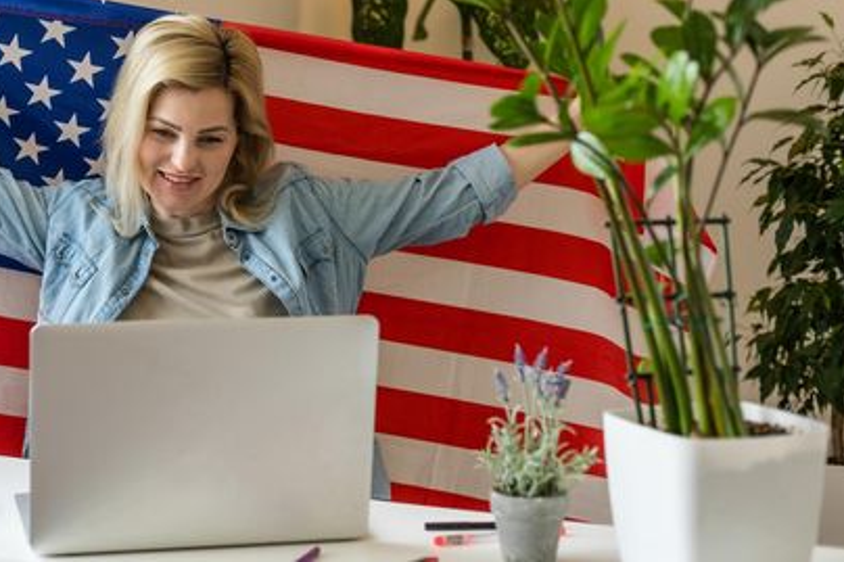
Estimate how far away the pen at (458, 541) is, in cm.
170.8
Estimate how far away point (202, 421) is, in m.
1.658
